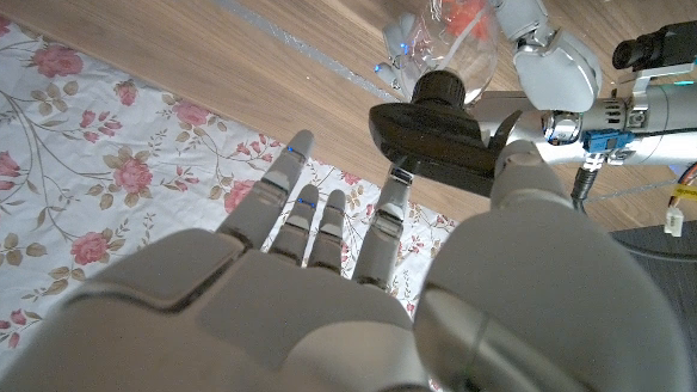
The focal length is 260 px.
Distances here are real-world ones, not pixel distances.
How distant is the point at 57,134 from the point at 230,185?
0.270m

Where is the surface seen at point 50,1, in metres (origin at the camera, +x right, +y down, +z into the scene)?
(-0.431, -0.258, 0.398)

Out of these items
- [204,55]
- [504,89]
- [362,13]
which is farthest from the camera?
[204,55]

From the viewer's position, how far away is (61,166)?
439 mm

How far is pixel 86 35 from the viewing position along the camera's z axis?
442mm

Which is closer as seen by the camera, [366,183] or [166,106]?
[166,106]

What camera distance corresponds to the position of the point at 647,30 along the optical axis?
29.8 centimetres

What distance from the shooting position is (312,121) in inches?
20.91

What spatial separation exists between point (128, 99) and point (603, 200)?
100.4cm

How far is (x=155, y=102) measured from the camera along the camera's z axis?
0.528 metres

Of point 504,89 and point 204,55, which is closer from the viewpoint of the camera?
point 504,89

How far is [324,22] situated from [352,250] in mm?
450

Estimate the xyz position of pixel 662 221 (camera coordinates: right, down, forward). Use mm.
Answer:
(757, 58, 634)

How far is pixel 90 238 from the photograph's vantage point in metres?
0.435

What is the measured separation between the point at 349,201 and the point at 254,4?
1.397 ft

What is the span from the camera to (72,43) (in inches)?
18.13

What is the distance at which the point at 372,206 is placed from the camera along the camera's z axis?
2.327ft

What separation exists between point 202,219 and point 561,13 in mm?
603

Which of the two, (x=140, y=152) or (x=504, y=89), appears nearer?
(x=504, y=89)

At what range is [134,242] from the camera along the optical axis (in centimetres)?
45.8

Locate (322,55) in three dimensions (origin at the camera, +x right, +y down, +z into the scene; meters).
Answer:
(-0.038, -0.189, 0.397)

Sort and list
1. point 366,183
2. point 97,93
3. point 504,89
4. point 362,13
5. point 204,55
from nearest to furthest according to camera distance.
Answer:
point 362,13 < point 504,89 < point 204,55 < point 97,93 < point 366,183

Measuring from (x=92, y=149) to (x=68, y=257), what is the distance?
0.557 feet
